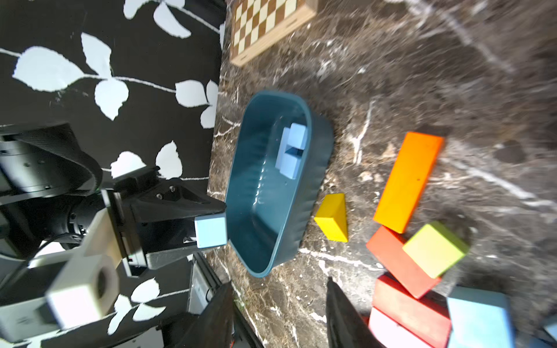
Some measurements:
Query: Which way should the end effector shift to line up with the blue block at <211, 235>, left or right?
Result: left
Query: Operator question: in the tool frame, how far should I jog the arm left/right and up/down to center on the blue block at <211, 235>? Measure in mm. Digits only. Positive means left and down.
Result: (67, 50)
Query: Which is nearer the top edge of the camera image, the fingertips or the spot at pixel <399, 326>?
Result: the fingertips
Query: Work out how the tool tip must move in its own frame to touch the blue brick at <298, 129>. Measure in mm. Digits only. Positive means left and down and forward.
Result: (-30, -23, 212)
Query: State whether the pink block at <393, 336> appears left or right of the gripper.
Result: right
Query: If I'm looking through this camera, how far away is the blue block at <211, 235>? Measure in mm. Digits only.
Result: 201
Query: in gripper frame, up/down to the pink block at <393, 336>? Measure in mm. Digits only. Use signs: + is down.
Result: 124
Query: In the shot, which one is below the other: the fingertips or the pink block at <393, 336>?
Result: the pink block at <393, 336>
